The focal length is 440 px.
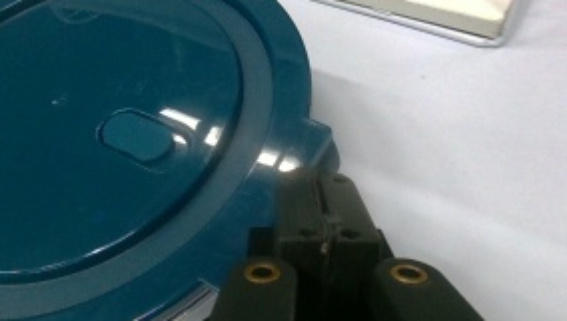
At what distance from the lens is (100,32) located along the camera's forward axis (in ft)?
0.507

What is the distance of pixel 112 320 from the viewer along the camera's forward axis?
84 millimetres

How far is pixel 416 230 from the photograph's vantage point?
0.538 ft

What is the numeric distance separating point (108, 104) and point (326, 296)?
8.9 centimetres

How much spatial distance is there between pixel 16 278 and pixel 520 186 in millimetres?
169

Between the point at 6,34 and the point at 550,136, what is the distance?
0.217m

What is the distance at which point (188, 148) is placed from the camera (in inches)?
4.31

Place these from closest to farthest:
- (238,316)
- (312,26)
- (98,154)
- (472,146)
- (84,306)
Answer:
(238,316)
(84,306)
(98,154)
(472,146)
(312,26)

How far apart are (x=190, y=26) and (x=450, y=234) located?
0.119 meters

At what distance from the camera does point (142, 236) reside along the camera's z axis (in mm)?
94

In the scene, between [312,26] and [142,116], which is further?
[312,26]

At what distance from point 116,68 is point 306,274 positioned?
0.099m

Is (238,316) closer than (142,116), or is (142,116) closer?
(238,316)

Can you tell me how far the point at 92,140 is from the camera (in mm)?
118

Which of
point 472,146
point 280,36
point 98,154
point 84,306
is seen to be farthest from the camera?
point 472,146

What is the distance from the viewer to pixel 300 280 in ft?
0.249

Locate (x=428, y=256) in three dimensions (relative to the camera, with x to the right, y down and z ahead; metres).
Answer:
(0.052, 0.035, 0.158)

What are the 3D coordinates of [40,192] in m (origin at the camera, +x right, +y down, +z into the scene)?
(-0.061, 0.008, 0.106)

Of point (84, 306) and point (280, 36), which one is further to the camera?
point (280, 36)

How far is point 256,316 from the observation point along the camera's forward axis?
60mm

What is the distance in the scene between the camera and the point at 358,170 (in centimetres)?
18.2

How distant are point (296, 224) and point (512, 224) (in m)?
0.116

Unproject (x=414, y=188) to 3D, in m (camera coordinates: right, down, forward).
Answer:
(0.052, 0.011, 0.174)
